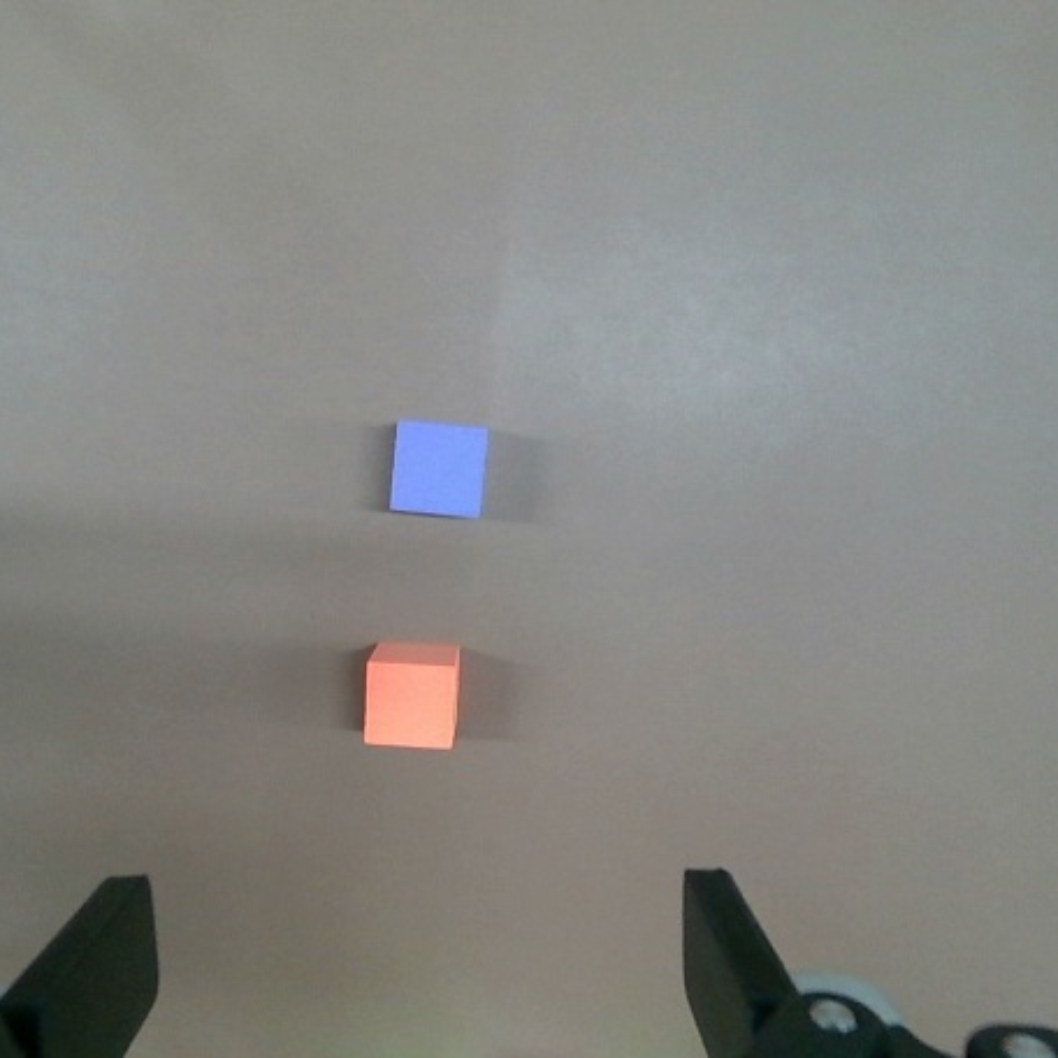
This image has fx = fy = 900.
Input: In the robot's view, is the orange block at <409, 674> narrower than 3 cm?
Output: nope
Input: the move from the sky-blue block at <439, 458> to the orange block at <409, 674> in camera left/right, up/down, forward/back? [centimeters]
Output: left 2.2, down 14.7, forward 2.9
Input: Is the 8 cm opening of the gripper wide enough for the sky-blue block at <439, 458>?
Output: yep
